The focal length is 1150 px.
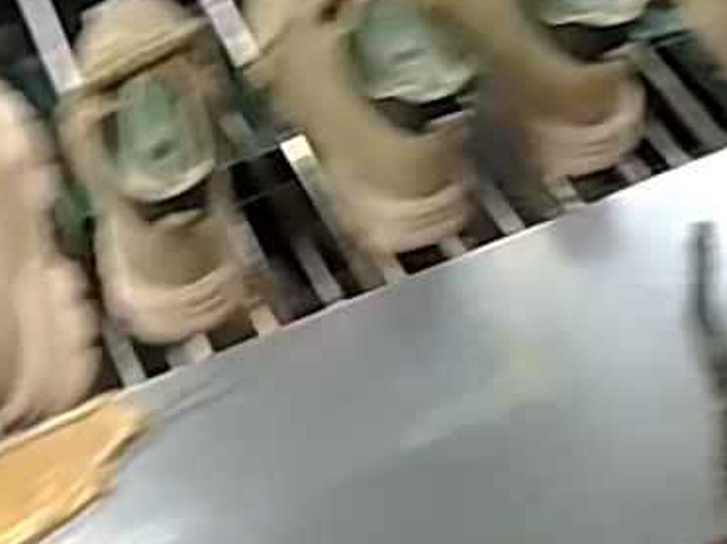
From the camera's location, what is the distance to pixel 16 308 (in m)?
0.747

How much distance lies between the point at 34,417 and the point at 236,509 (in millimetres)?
156

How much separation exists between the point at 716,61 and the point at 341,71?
308mm

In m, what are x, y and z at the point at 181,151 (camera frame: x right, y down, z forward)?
(-0.114, -0.075, 0.714)

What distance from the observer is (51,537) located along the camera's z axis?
64.8 centimetres

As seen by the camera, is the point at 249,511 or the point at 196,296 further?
the point at 196,296

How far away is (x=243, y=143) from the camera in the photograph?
1354 millimetres

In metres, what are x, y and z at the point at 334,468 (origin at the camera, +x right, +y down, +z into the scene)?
(-0.017, 0.115, 0.667)

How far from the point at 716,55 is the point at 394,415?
1.347ft

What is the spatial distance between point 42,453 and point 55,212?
0.191 m

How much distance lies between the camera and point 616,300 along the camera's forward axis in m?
0.743

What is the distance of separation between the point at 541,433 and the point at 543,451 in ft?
0.037

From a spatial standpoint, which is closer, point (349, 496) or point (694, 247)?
point (349, 496)

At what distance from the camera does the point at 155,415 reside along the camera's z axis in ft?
2.284

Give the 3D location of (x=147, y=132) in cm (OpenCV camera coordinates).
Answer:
(-13.6, -8.8, 72.0)

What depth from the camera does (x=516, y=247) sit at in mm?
790

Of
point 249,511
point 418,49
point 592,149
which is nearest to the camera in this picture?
point 249,511

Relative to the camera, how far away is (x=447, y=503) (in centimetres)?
66.2

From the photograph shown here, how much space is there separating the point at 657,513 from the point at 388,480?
6.20 inches

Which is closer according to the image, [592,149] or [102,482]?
[102,482]

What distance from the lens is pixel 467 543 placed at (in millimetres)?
652

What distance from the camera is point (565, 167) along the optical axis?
83.9cm

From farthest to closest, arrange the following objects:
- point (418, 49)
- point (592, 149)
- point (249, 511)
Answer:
point (592, 149)
point (418, 49)
point (249, 511)
